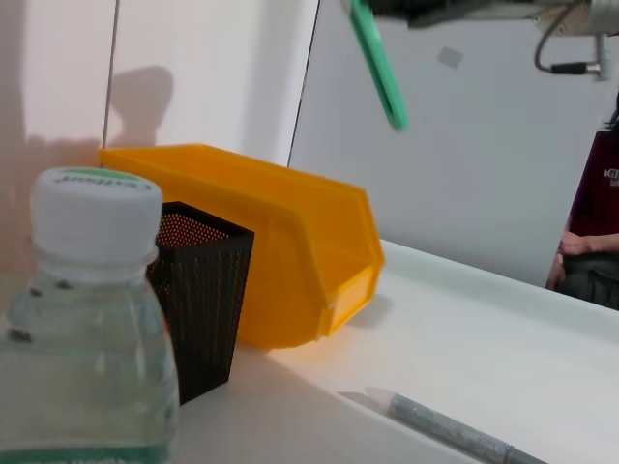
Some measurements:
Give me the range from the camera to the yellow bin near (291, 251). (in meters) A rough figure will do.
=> About 0.42 m.
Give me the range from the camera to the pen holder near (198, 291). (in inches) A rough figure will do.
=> Close to 14 in.
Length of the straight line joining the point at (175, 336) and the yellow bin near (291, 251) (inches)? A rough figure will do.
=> That's roughly 4 in.
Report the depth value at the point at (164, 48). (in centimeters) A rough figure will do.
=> Roughly 57 cm.
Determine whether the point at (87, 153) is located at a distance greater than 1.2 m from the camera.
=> no
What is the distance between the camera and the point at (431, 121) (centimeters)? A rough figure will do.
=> Roughly 81 cm from the viewpoint.
